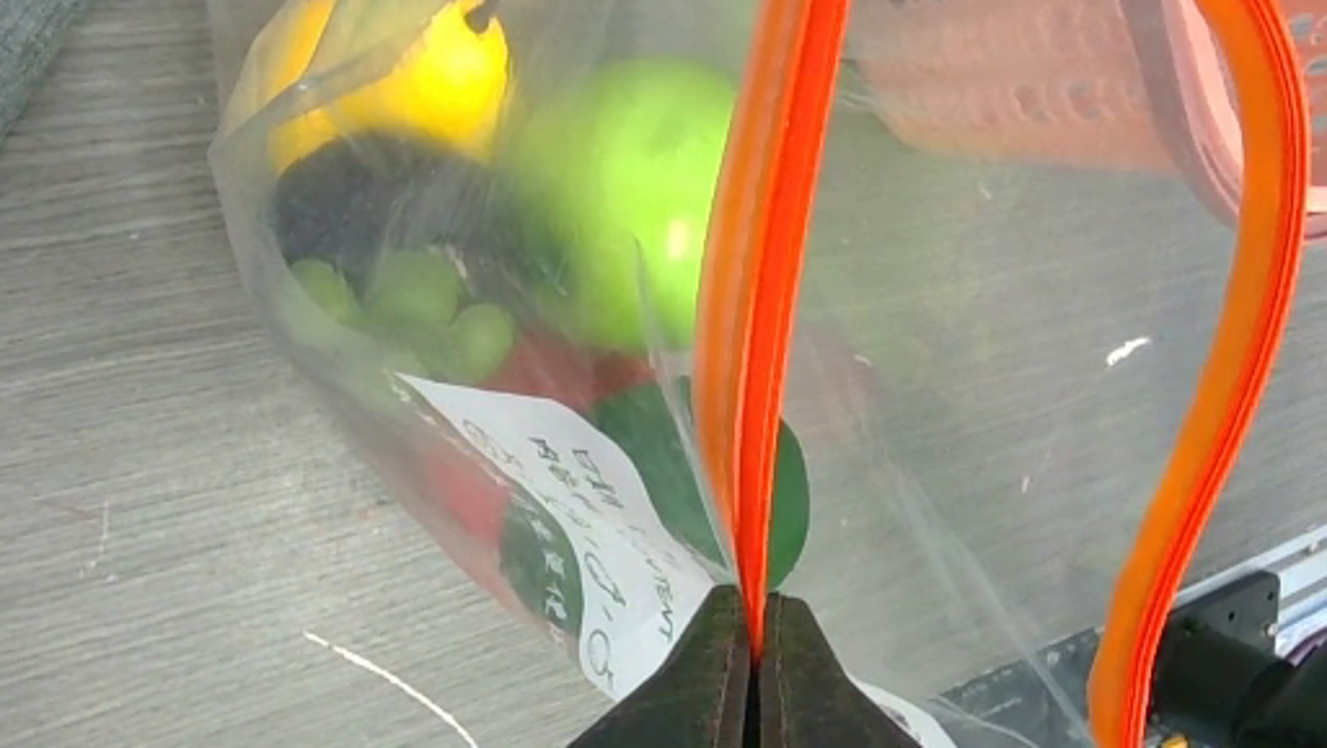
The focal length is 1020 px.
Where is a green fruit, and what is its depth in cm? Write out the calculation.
Location: (616, 164)
Endpoints: (585, 342), (636, 59)
Apparent span = sqrt((636 - 585)^2 + (342 - 59)^2) = 288 px
Actual span: about 7.1 cm
Depth = focal length * actual span / apparent span = 1020 * 7.1 / 288 = 25.1 cm
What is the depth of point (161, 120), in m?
0.280
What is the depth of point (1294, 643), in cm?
68.4
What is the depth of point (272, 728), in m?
0.337
